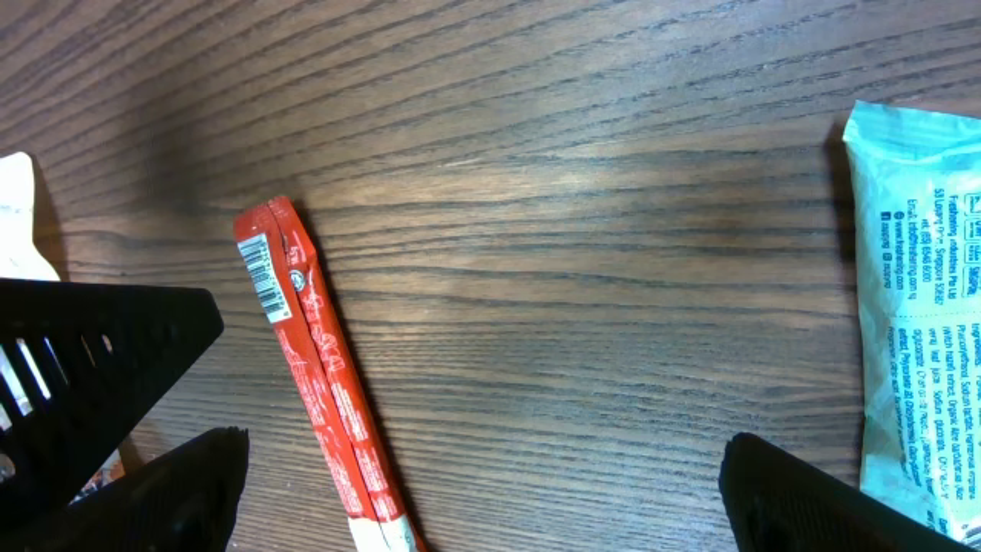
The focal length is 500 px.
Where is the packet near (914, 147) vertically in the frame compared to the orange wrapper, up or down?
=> up
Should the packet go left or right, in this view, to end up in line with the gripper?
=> left
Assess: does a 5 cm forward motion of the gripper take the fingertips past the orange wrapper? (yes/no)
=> no
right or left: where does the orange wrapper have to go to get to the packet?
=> right
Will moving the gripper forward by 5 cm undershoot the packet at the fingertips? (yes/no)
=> no
